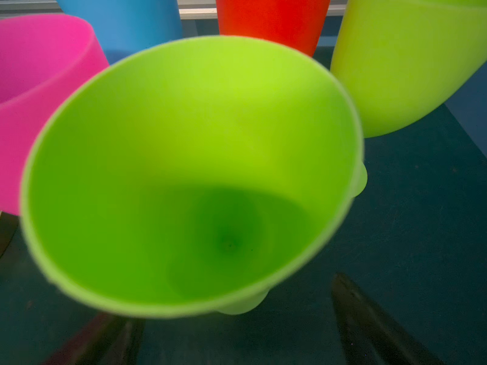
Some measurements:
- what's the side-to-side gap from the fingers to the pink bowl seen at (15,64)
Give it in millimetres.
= left by 116
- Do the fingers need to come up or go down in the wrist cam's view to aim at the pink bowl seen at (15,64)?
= up
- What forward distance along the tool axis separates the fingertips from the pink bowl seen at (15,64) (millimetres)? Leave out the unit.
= 61
